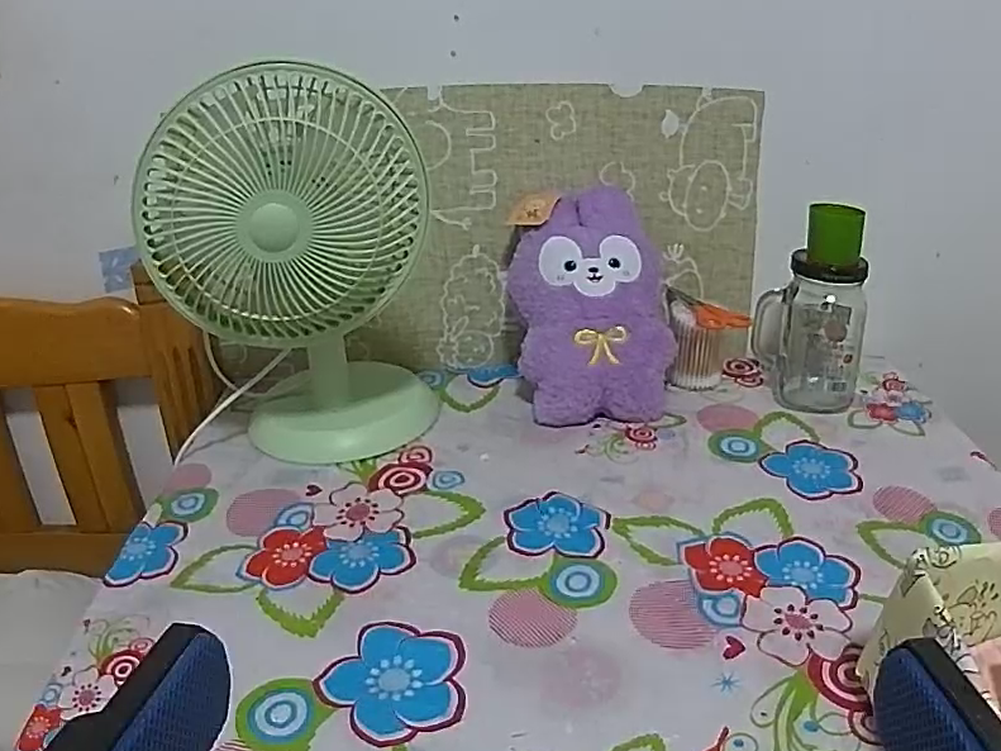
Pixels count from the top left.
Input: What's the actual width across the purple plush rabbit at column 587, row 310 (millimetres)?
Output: Looks like 131 millimetres.
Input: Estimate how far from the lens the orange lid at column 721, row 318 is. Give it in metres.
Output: I'd estimate 0.710 metres.
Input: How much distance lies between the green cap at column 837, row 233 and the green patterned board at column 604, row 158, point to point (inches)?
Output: I get 9.3 inches.
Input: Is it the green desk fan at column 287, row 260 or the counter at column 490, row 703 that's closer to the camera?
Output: The counter is closer to the camera.
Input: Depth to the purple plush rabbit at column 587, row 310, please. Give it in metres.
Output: Around 0.672 metres.
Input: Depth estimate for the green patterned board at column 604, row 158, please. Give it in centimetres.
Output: It's about 73.3 centimetres away.
